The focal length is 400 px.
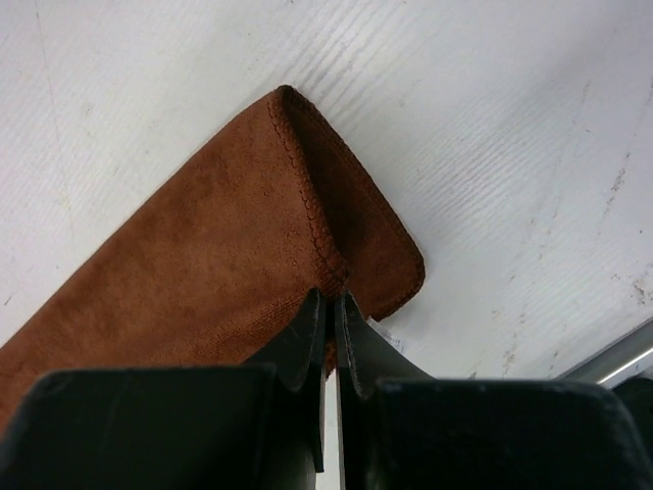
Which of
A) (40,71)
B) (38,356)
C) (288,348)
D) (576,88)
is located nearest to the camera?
(288,348)

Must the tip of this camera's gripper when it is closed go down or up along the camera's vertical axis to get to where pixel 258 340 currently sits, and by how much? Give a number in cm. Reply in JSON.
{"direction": "down", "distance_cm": 2.7}

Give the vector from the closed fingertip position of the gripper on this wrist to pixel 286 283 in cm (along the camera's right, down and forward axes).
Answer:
(-2.2, -0.3, 4.1)

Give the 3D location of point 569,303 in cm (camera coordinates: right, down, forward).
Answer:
(12.9, 2.9, 21.8)

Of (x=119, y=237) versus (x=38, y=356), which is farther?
(x=38, y=356)

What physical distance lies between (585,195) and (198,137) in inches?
7.98

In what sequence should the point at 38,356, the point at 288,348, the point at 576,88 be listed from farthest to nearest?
the point at 38,356
the point at 576,88
the point at 288,348

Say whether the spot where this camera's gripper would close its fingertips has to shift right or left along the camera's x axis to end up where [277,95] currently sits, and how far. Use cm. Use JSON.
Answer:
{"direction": "left", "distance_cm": 2.6}

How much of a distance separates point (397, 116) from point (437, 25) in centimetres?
4.4

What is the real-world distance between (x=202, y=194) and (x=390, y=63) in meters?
0.117

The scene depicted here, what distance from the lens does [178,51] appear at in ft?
0.667

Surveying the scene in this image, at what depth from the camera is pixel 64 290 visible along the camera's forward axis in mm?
254

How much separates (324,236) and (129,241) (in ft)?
0.434

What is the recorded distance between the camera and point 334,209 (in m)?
0.205

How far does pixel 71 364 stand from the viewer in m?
0.267

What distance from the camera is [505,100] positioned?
0.191 meters

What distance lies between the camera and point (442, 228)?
0.214m

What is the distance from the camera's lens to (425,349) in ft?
0.784

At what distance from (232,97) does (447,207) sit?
0.126 meters

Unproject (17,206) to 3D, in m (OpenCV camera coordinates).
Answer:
(-0.196, -0.028, 0.245)

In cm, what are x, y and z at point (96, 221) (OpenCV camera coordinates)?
(-14.4, -1.8, 24.1)

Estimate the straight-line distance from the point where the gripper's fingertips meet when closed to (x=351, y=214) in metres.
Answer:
0.070

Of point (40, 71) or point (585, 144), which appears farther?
point (40, 71)

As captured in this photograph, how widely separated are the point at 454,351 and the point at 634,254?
0.350 feet

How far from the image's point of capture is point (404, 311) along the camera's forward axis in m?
0.233

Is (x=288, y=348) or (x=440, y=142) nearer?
(x=288, y=348)

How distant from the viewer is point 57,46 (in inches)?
8.29
